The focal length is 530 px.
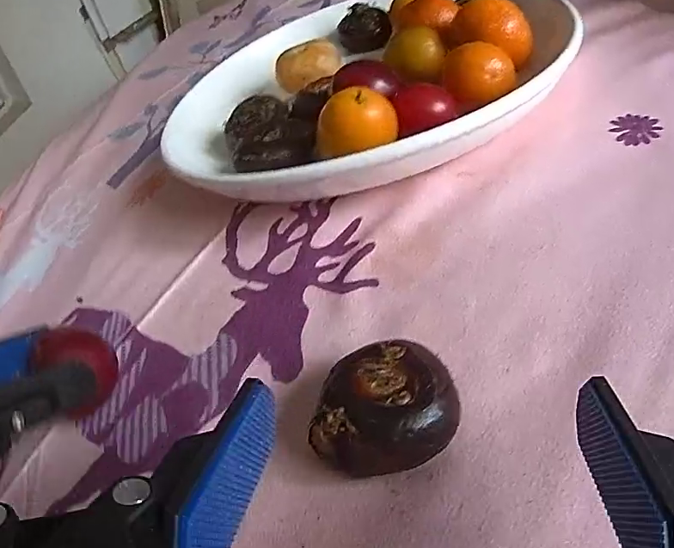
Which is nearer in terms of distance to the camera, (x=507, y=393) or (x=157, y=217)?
(x=507, y=393)

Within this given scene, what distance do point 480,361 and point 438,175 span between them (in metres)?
0.105

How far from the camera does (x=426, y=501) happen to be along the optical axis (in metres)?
0.140

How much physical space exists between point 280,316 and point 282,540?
0.306 ft

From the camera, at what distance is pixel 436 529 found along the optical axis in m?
0.133

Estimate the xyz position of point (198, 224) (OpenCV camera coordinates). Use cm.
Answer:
(-7.8, -2.7, 28.9)

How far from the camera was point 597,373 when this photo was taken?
0.472ft

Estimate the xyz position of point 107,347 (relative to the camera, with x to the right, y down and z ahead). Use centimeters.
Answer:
(-9.6, 3.1, 20.6)

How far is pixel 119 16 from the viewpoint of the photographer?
1367 mm

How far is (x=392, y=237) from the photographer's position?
0.221m

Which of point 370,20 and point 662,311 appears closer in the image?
point 662,311

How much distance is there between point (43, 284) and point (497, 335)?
0.297 meters

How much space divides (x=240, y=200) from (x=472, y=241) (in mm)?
139

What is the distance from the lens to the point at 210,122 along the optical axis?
34.1 cm

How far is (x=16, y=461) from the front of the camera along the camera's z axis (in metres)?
0.215

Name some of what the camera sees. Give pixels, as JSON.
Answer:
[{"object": "loose dark brown water chestnut", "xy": [387, 409]}]

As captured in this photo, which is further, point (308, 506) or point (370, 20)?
point (370, 20)

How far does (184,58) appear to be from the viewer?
554 mm
